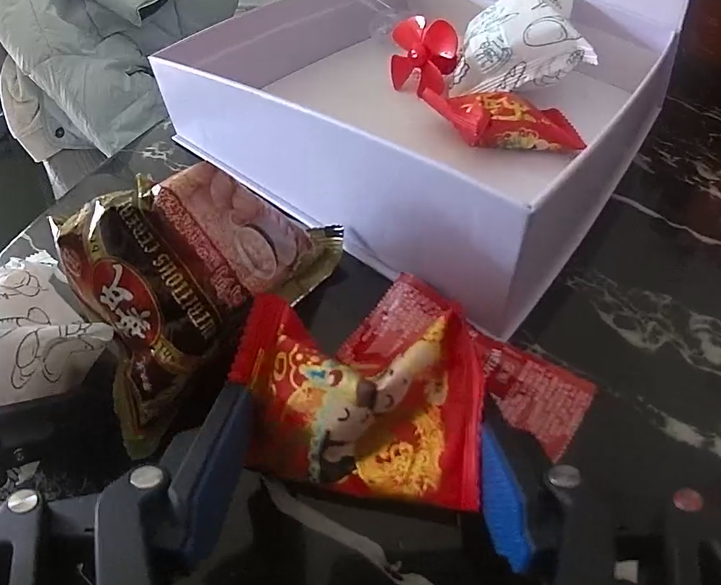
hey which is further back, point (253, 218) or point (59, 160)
point (59, 160)

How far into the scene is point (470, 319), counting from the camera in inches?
approximately 5.7 inches

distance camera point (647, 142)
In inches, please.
approximately 8.1 inches

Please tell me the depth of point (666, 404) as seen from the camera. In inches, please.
approximately 4.7 inches

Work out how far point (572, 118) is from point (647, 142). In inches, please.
approximately 1.9 inches

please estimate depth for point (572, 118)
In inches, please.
approximately 8.5 inches

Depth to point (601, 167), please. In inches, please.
approximately 5.2 inches

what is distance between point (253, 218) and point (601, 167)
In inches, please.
approximately 4.7 inches

